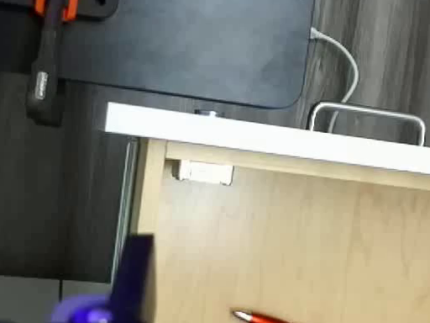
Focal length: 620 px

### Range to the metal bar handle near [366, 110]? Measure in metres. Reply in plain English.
Roughly 1.274 m.

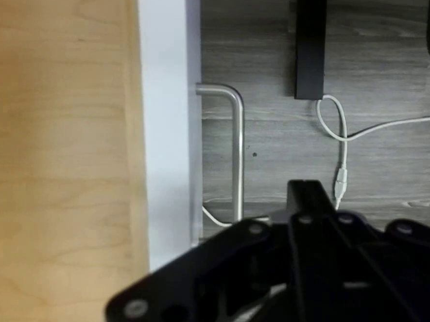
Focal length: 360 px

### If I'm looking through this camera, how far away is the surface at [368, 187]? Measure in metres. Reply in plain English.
Around 0.968 m.

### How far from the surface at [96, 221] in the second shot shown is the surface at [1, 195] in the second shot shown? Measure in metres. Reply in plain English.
Around 0.066 m, point to point.

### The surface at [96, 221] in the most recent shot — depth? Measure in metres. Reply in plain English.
About 0.252 m.

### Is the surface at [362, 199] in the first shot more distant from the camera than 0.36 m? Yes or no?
Yes.

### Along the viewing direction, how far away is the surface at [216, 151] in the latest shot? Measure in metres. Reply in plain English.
The surface at [216, 151] in the latest shot sits about 0.944 m away.

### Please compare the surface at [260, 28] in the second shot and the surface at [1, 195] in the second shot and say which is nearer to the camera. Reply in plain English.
Going with the surface at [1, 195] in the second shot.

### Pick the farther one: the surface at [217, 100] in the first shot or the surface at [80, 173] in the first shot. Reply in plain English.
Probably the surface at [80, 173] in the first shot.

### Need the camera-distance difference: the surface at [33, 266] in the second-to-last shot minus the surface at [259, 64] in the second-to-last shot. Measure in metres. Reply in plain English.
About 0.665 m further away.

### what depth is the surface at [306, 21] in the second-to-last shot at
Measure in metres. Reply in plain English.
It's about 0.486 m away.

